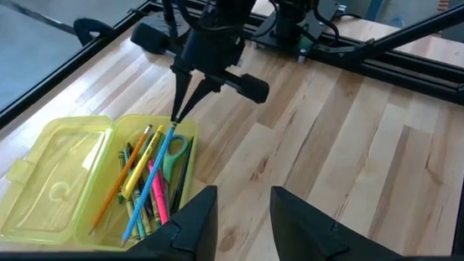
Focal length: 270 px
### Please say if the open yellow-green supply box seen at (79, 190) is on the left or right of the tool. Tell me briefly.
left

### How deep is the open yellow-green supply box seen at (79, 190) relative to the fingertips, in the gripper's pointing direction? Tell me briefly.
Looks like 282 mm.

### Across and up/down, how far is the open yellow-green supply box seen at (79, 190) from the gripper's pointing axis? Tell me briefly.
You'd move 237 mm left and 144 mm down.

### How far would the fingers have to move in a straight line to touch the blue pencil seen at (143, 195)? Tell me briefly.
I'd put it at 301 mm.

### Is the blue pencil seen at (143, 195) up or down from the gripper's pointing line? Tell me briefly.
Go down.

